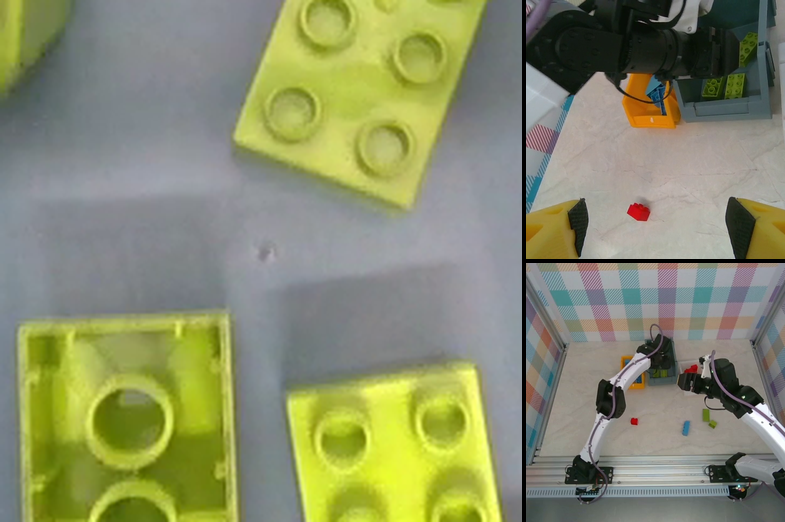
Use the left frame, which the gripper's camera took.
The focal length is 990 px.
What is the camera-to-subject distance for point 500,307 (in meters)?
0.179

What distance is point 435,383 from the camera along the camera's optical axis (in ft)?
0.522

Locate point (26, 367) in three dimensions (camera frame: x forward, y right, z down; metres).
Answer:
(0.155, -0.035, 0.016)

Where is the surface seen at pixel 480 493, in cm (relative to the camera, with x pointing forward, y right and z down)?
(15.8, 3.6, 3.8)

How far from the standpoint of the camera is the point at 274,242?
178 millimetres

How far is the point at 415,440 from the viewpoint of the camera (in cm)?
15.8

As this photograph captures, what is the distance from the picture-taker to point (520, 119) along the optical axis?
18.0 cm

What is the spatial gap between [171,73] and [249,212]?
28mm

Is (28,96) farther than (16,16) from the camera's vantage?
Yes

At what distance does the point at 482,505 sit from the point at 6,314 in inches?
3.42

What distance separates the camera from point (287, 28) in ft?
0.529

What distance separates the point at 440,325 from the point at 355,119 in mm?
43

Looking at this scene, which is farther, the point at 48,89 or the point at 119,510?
the point at 48,89

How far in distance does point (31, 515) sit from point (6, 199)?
0.182 ft

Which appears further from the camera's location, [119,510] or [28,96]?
[28,96]

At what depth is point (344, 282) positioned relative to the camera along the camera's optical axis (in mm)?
178

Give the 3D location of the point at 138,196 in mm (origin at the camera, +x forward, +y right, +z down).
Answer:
(178, -21, -11)

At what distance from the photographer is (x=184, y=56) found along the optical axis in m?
0.179

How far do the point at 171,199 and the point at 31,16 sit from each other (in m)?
0.039

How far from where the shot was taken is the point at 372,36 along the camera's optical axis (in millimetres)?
162
